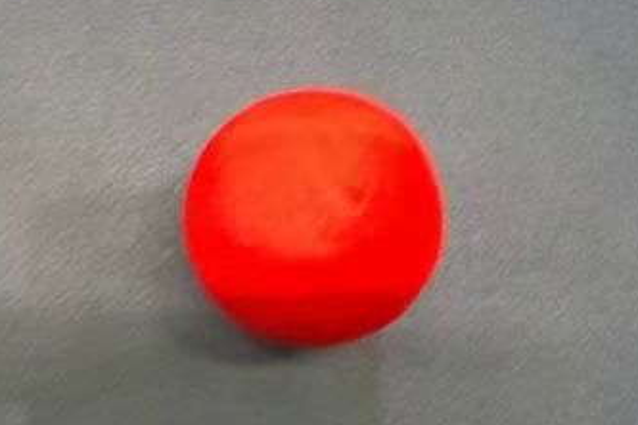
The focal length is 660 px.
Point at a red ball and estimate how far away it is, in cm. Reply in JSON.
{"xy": [311, 215], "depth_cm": 8.0}
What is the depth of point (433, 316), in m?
0.109
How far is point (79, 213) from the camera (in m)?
0.103
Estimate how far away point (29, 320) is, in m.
0.101
